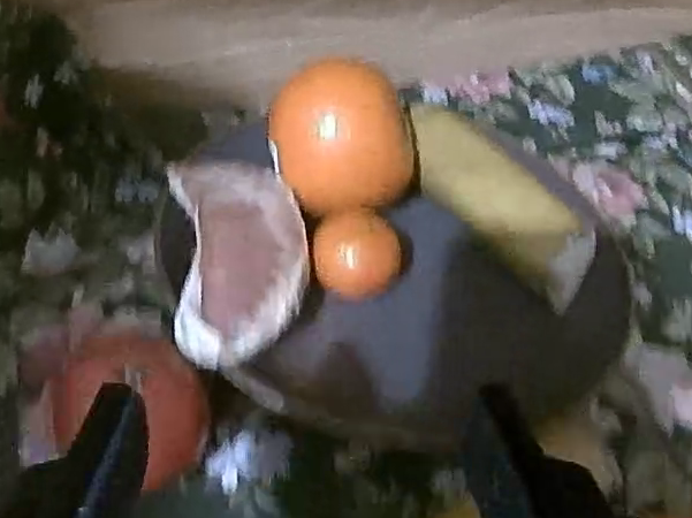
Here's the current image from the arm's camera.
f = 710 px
If you rotated this photo by 180 degrees, would the peeled pink segment be the higher of the two, compared with the red fruit located at x=174, y=409? no
Could the gripper sweep through the whole right half of the photo and hit the peeled pink segment? no
Suppose a haze effect is added that grows stronger toward the bottom of the picture; which of the peeled pink segment or the red fruit located at x=174, y=409 looks hazier? the red fruit
